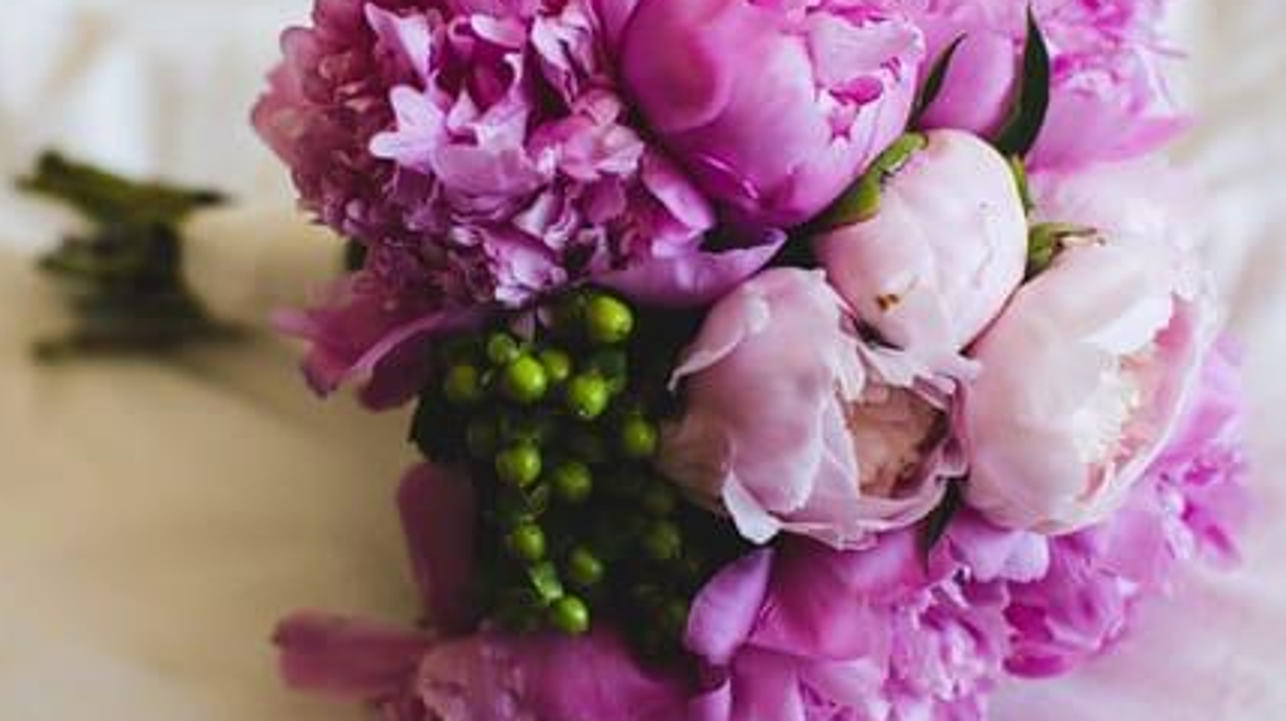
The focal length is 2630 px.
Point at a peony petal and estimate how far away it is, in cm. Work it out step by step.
Pixel: (440, 539)
Opposite edges: (431, 464), (449, 629)
Size in pixels = √((449 − 431)² + (629 − 464)²) = 166 px
True size ≈ 3.9 cm
Depth = focal length × true size ÷ size in pixels = 2630 × 3.9 ÷ 166 = 61.8 cm
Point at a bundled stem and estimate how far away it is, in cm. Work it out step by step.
Pixel: (121, 262)
Opposite edges: (82, 163), (154, 349)
Size in pixels = √((154 − 82)² + (349 − 163)²) = 199 px
True size ≈ 6.1 cm
Depth = focal length × true size ÷ size in pixels = 2630 × 6.1 ÷ 199 = 80.6 cm
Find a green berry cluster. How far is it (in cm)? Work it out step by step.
Pixel: (572, 470)
Opposite edges: (521, 316), (650, 653)
Size in pixels = √((650 − 521)² + (653 − 316)²) = 361 px
True size ≈ 7.7 cm
Depth = focal length × true size ÷ size in pixels = 2630 × 7.7 ÷ 361 = 56.1 cm
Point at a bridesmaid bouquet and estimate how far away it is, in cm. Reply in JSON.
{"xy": [746, 322], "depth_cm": 53.8}
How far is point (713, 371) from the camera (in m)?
0.547
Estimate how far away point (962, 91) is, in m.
0.571
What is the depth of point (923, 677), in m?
0.571
